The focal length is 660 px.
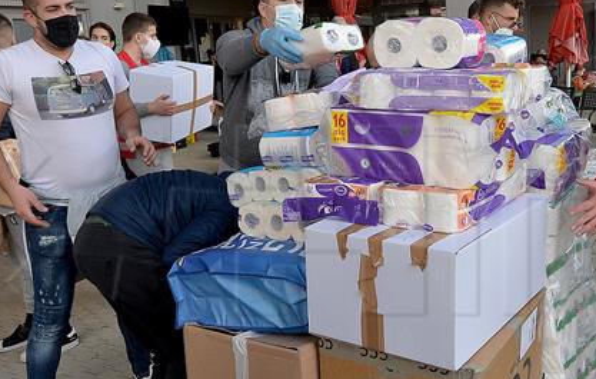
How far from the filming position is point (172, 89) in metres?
4.13

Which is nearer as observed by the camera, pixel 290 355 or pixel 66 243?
pixel 290 355

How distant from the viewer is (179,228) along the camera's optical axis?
244cm

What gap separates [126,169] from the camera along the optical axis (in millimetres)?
4333

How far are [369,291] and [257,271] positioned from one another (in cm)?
41

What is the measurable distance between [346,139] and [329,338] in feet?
1.95

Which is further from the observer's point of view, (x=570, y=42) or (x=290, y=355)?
(x=570, y=42)

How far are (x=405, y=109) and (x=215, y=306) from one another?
0.86 m

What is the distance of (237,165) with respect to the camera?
299cm

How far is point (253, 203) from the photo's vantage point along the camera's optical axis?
2250 millimetres

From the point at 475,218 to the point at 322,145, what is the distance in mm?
550

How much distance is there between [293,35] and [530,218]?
3.34ft

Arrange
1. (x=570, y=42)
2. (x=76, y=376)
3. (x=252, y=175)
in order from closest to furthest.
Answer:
(x=252, y=175) → (x=76, y=376) → (x=570, y=42)

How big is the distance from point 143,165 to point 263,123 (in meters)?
1.84

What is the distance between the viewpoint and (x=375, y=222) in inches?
73.9

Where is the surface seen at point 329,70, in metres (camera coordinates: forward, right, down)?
(3.09, 0.15, -0.55)

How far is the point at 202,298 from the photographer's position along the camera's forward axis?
2.14 metres

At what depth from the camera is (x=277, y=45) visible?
2340mm

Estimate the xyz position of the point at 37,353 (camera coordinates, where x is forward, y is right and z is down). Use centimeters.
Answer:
(302, -115, 74)

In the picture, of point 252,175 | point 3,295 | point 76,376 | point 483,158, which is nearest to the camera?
point 483,158

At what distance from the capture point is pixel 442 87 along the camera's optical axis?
1.86m

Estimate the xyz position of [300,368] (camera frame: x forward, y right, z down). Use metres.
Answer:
(1.90, 0.01, 0.52)

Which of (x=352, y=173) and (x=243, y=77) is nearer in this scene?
(x=352, y=173)
